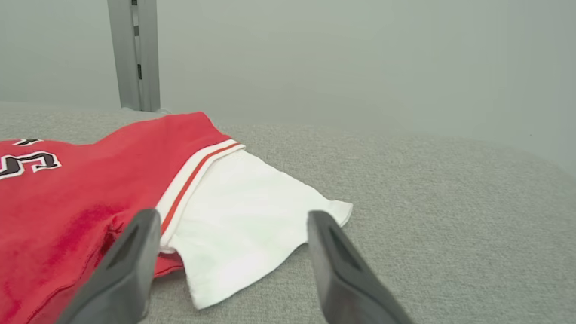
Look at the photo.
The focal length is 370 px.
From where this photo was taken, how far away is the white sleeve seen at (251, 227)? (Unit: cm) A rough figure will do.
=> about 23 cm
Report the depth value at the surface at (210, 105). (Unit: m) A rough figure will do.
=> about 0.69 m
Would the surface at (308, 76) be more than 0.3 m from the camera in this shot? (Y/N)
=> Y
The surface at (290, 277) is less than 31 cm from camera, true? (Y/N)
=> Y
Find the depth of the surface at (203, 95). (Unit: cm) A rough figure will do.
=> about 68 cm
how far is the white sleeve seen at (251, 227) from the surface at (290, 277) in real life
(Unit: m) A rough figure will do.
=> about 0.04 m
